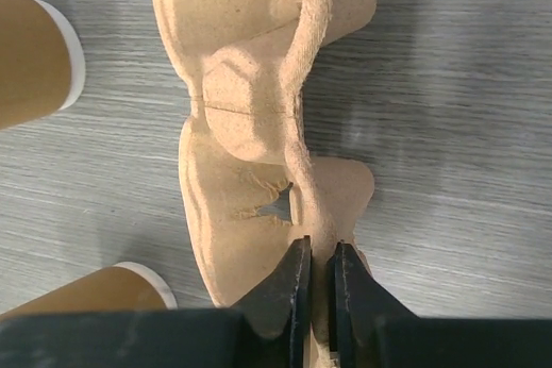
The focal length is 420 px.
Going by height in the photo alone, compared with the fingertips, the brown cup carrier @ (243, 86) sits higher.
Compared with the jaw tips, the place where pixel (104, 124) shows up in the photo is higher.
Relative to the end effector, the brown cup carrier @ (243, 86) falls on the left.
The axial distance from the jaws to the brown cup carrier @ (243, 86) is 28 millimetres.
